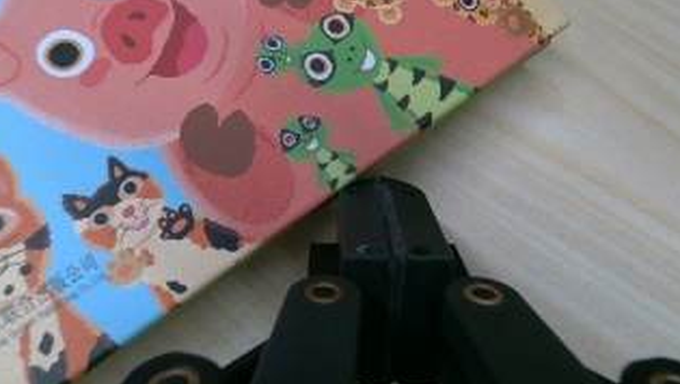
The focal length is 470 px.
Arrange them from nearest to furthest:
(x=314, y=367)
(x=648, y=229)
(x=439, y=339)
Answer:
(x=314, y=367) < (x=439, y=339) < (x=648, y=229)

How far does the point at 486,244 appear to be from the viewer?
117 millimetres

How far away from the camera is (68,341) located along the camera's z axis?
0.249ft

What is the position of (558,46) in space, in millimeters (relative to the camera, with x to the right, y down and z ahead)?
(64, -43, 139)

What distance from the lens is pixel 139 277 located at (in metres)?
0.08

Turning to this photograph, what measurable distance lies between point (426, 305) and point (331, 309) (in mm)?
17

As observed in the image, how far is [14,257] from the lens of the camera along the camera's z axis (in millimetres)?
77

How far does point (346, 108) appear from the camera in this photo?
91mm

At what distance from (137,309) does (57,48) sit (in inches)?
1.96

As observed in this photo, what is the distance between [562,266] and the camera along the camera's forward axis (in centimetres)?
11.5

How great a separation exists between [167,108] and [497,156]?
8.4 cm

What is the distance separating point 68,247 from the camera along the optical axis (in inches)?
3.10

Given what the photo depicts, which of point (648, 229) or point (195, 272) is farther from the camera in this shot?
point (648, 229)

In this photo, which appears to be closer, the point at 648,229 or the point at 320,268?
the point at 320,268

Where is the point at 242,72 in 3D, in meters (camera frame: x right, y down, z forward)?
(-0.019, -0.023, 0.089)

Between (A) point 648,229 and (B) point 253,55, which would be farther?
(A) point 648,229

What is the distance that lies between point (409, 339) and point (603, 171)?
8.3cm

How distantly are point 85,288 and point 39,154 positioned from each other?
25 millimetres

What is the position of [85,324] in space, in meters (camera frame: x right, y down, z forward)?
(-0.042, 0.022, 0.077)

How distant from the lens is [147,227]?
8.2cm

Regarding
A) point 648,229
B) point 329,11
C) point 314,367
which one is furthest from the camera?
point 648,229

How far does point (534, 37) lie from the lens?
0.326 feet
